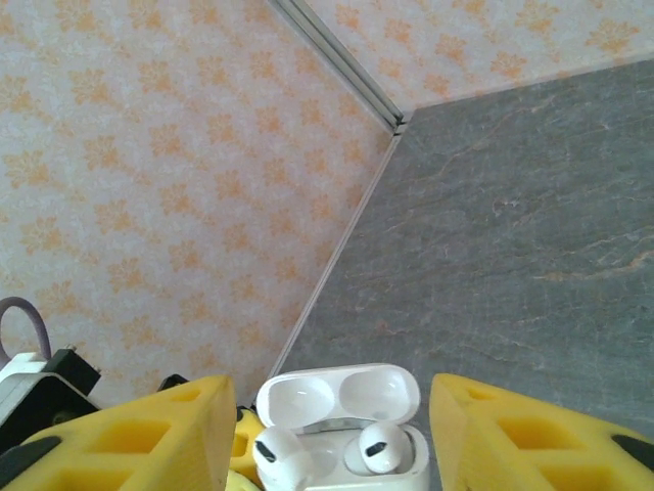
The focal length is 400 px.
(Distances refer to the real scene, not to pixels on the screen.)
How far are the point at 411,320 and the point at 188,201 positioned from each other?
1.340 feet

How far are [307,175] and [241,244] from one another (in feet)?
0.621

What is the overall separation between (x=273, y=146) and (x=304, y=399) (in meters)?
0.646

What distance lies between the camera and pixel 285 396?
152 millimetres

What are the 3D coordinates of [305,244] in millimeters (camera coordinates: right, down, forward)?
(-53, 6, 806)

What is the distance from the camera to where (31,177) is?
1.778 ft

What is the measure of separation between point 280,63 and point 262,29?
64mm

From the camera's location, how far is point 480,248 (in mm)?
528

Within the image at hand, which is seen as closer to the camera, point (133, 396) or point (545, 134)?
point (545, 134)

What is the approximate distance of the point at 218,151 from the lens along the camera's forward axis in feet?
2.253

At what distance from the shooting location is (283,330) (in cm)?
79.9

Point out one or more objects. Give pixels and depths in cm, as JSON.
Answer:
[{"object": "white earbuds", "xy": [384, 447], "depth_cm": 13.5}]

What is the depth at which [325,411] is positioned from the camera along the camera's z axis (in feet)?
0.477

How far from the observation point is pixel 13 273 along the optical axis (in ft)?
1.781

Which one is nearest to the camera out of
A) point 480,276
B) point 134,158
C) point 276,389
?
point 276,389

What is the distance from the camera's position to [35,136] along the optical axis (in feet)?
1.771

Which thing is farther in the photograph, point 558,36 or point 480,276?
point 558,36

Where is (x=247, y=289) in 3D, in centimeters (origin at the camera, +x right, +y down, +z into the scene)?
(-15.6, 8.9, 74.6)
